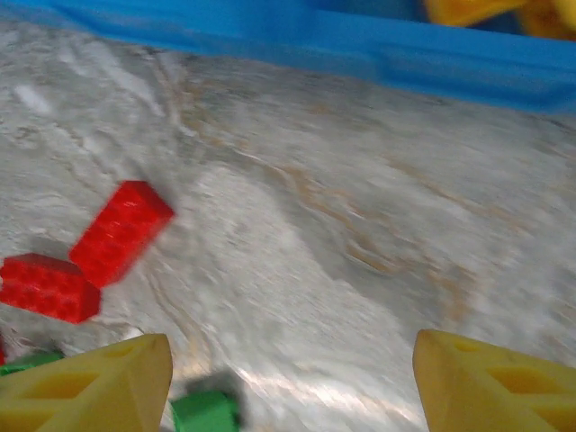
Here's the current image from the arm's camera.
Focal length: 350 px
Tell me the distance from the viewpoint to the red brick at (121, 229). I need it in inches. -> 8.2in
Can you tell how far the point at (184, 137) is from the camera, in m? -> 0.212m
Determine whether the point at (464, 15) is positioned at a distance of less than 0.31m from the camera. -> yes
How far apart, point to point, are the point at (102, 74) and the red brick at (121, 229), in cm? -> 10.3cm
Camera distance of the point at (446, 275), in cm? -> 18.2cm
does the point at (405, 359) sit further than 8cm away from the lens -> yes
